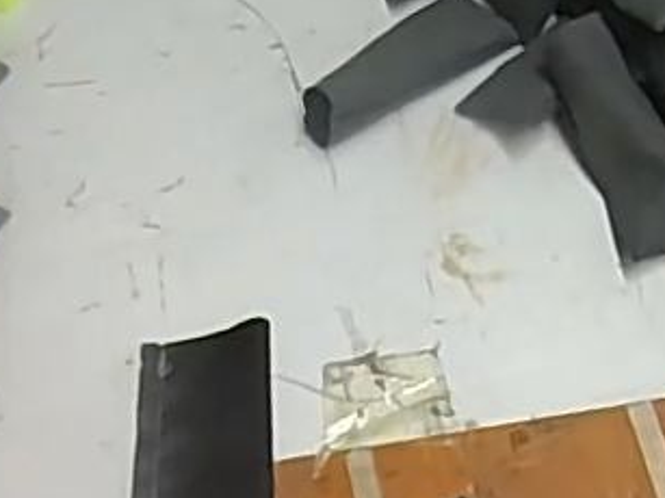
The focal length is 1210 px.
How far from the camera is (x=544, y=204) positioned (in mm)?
506

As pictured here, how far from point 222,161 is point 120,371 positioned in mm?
109

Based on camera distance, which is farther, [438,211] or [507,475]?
[438,211]

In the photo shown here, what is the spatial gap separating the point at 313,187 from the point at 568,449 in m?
0.16

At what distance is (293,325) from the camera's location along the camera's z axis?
1.562 ft

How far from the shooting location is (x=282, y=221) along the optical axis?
19.91 inches

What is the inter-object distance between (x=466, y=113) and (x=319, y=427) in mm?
165

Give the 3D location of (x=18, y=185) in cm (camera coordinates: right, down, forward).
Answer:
(-13.7, -2.8, 52.4)

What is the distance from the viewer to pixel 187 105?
54.9cm

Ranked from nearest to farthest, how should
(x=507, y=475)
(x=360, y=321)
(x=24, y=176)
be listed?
(x=507, y=475)
(x=360, y=321)
(x=24, y=176)

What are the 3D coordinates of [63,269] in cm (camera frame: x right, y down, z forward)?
(-11.1, 0.8, 49.8)

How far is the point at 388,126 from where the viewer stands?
0.53 m

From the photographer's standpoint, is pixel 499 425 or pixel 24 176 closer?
pixel 499 425

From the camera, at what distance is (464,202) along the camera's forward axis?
1.660 feet

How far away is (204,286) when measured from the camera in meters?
0.49

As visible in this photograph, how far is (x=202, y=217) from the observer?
1.670ft

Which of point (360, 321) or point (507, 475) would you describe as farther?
point (360, 321)

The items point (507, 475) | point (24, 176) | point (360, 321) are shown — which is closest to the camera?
point (507, 475)

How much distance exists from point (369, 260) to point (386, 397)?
0.208ft

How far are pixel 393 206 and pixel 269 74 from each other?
0.316 ft

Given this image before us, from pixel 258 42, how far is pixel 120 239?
4.93 inches

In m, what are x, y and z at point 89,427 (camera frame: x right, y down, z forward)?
(-0.091, 0.067, 0.456)

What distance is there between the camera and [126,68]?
22.26 inches
